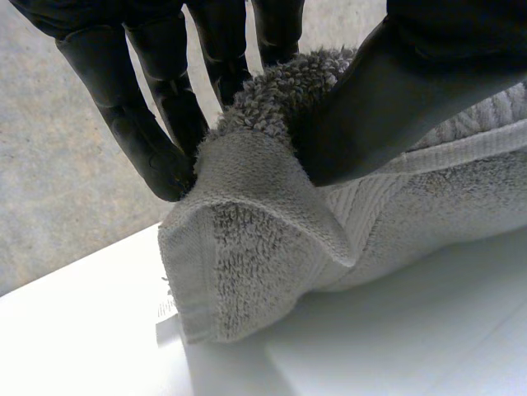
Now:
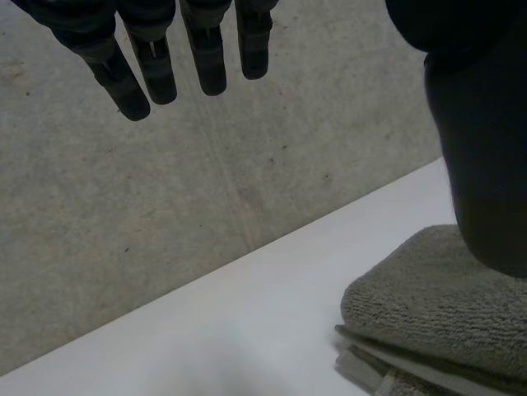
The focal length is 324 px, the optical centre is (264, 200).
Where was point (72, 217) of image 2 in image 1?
[104, 138]
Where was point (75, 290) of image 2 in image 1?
[110, 203]
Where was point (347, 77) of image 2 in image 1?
[350, 14]
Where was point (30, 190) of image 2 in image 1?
[67, 113]
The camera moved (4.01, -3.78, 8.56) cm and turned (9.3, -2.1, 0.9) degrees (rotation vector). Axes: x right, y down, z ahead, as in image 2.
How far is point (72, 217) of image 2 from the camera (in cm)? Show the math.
Same point in image 1: (104, 138)
Lens distortion: small
Without the rotation = (104, 138) rotated by (-9.3, 2.1, -0.9) degrees = (121, 194)
Disparity in x = 121 - 72 = 49 px
Pixels from centre = 121 - 264 = -143 px
Depth = (focal length * move right - pixels from centre * move ahead) / disparity = (324 * 4.01 - (-143) * 8.56) / 49 = (1299.24 - (-1224.08)) / 49 = 2523.32 / 49 = 51.5 cm
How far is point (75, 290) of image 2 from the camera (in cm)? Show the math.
Same point in image 1: (110, 203)
Lens distortion: small
Without the rotation = (110, 203) rotated by (-9.3, 2.1, -0.9) degrees = (123, 258)
Disparity in x = 123 - 75 = 48 px
Pixels from centre = 123 - 264 = -141 px
Depth = (focal length * move right - pixels from centre * move ahead) / disparity = (324 * 4.01 - (-141) * 8.56) / 48 = (1299.24 - (-1206.96)) / 48 = 2506.2 / 48 = 52.2 cm
